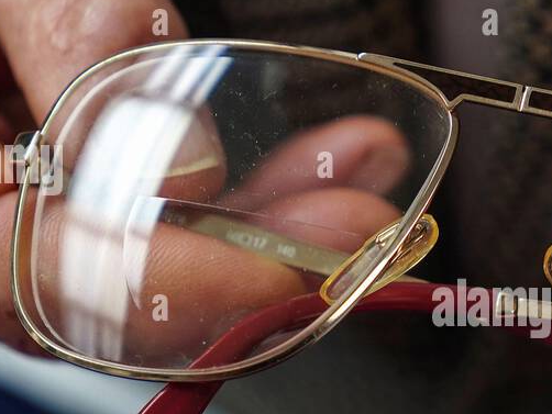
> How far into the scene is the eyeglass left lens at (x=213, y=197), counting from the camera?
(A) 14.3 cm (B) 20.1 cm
(B) 20.1 cm
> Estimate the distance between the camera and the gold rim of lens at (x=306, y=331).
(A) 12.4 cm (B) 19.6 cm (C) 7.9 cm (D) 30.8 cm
(B) 19.6 cm
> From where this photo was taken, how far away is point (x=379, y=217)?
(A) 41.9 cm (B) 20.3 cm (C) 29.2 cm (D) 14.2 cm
(B) 20.3 cm
